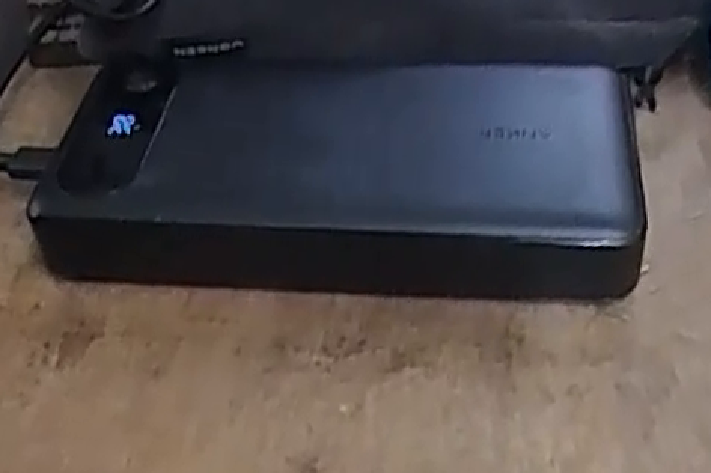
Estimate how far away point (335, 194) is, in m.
0.27
